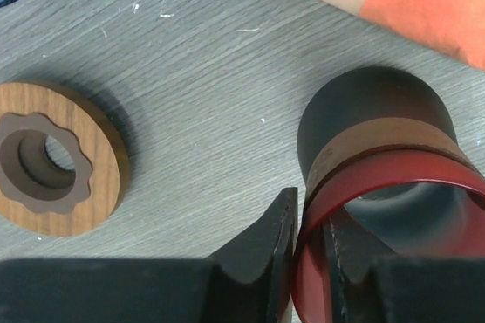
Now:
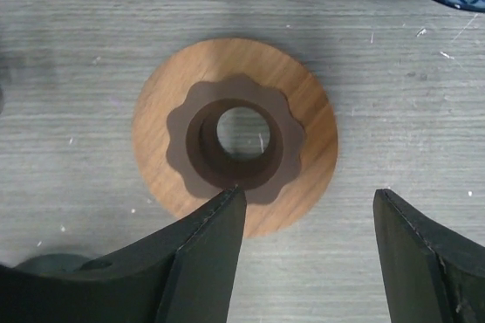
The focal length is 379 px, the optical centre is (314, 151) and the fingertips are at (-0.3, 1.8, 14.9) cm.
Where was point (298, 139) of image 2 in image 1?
[72, 142]
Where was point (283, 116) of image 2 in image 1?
[53, 130]
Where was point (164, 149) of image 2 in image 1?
out of view
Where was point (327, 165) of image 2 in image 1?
[106, 151]
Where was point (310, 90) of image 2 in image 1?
[56, 102]
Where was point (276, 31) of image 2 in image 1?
[39, 64]
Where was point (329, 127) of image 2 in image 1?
[87, 122]
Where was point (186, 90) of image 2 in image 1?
out of view
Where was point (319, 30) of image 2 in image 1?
[66, 47]
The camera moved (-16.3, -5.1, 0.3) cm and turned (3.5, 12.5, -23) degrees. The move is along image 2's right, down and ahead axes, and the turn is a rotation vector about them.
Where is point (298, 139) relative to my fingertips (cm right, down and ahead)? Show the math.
Same point in image 1: (72, 142)
Lens distortion: small
Without the rotation = (72, 142) rotated by (-3.5, -12.5, 23) degrees = (-37, 36)
Parallax in x = -37 − 298 = -335 px
Pixels from centre = -37 − 314 = -351 px
Depth = (focal length × move right − pixels from centre × move ahead) ÷ parallax = (379 × (-16.3) − (-351) × 0.3) ÷ (-335) = (-6177.7 − (-105.3)) ÷ (-335) = -6072.4 ÷ (-335) = 18.1 cm
Right of the camera = (x − centre x) × depth ÷ focal length = (298 − 314) × 18.1 ÷ 379 = -0.8 cm
Down from the camera = (y − centre y) × depth ÷ focal length = (139 − 151) × 18.1 ÷ 379 = -0.6 cm
Offset = (right, down, depth) − fingertips = (-0.8, -0.6, 18.1) − (-0.3, 1.8, 14.9) = (-0.5, -2.4, 3.2) cm
Between the fingers? no
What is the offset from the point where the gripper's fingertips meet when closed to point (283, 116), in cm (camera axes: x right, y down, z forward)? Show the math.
Same point in image 1: (53, 130)
Lens distortion: small
Without the rotation = (53, 130) rotated by (-3.5, -12.5, 23) degrees = (-54, 13)
Parallax in x = -54 − 283 = -337 px
Pixels from centre = -54 − 314 = -368 px
Depth = (focal length × move right − pixels from centre × move ahead) ÷ parallax = (379 × (-16.3) − (-368) × 0.3) ÷ (-337) = (-6177.7 − (-110.4)) ÷ (-337) = -6067.3 ÷ (-337) = 18.0 cm
Right of the camera = (x − centre x) × depth ÷ focal length = (283 − 314) × 18.0 ÷ 379 = -1.5 cm
Down from the camera = (y − centre y) × depth ÷ focal length = (116 − 151) × 18.0 ÷ 379 = -1.7 cm
Offset = (right, down, depth) − fingertips = (-1.5, -1.7, 18.0) − (-0.3, 1.8, 14.9) = (-1.2, -3.5, 3.1) cm
Between the fingers? no
